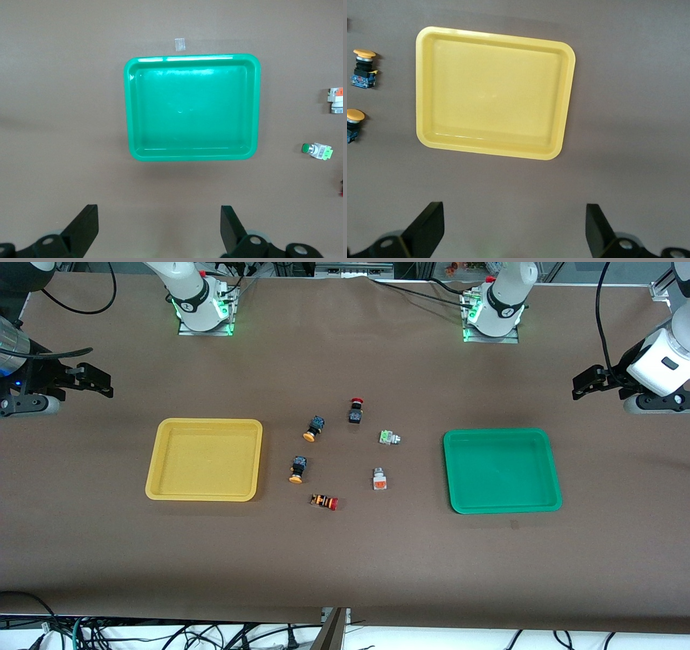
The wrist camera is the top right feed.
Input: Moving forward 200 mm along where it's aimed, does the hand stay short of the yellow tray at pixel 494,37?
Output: Yes.
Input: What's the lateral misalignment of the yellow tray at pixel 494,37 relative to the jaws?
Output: My estimate is 7 cm left.
